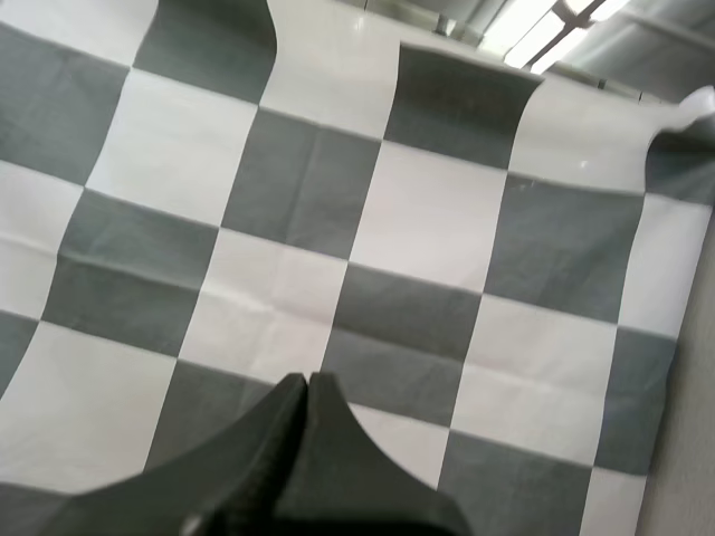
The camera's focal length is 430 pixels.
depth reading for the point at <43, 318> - 46.7 centimeters.
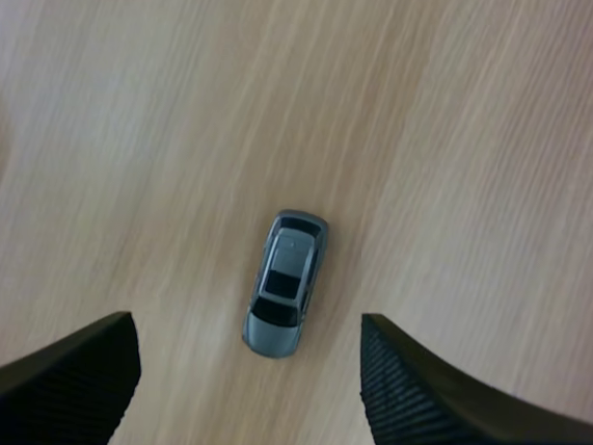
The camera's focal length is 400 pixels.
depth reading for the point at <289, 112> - 19.1 centimeters.
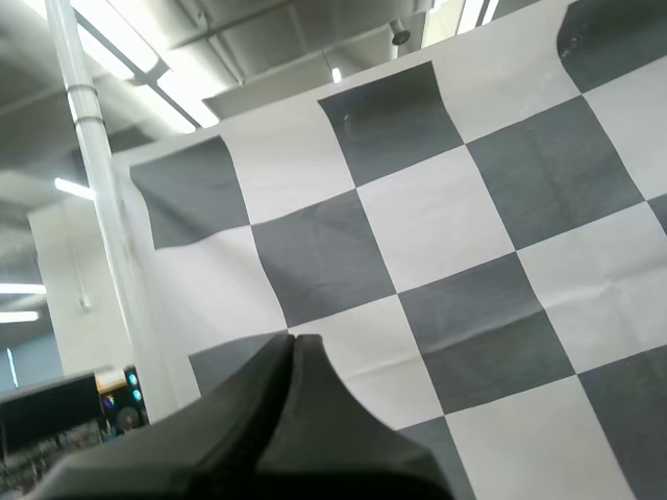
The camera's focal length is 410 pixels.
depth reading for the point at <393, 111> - 56.8 centimeters.
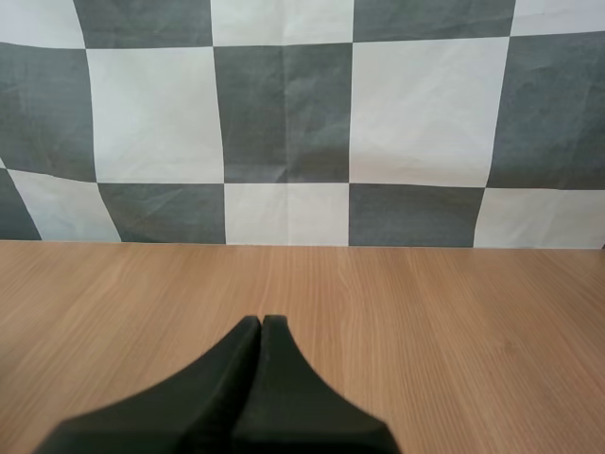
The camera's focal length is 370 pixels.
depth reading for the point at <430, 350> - 30.8 centimeters.
